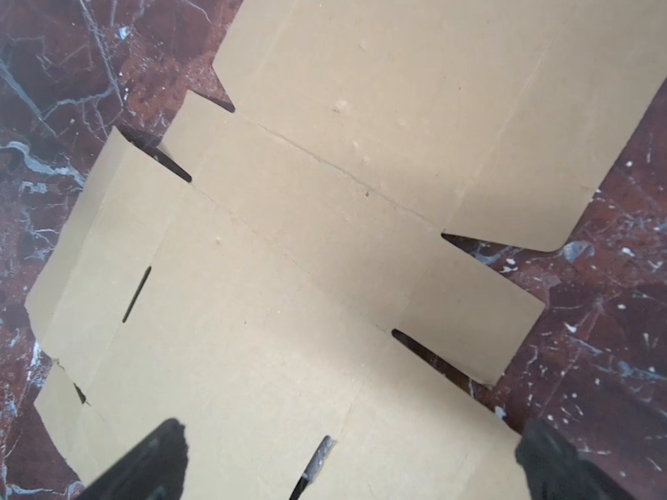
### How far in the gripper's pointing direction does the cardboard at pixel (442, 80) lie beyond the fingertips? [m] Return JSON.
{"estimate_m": 0.132}

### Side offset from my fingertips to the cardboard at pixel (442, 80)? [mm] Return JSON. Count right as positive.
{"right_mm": 47}

